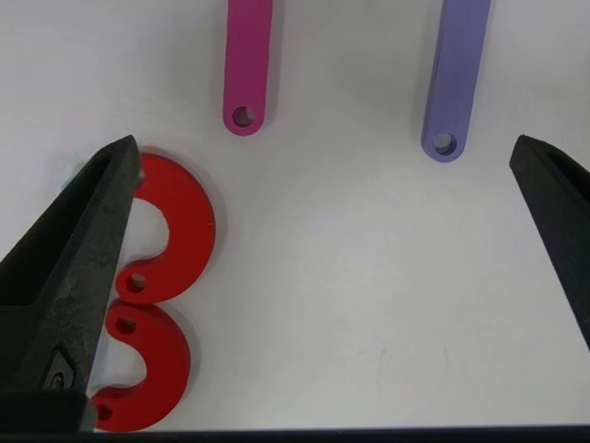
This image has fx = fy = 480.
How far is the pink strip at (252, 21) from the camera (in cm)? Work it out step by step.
True span ≈ 1.8 cm
Endpoints: (227, 20), (270, 23)
Span in the image = √((270 - 227)² + (23 - 20)²) = 43 px
Distance from the camera = focal length · true span / span in the image = 480 · 1.8 / 43 = 20.1 cm
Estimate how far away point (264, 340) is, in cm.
23.7
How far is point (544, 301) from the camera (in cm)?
23.5
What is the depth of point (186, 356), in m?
0.231
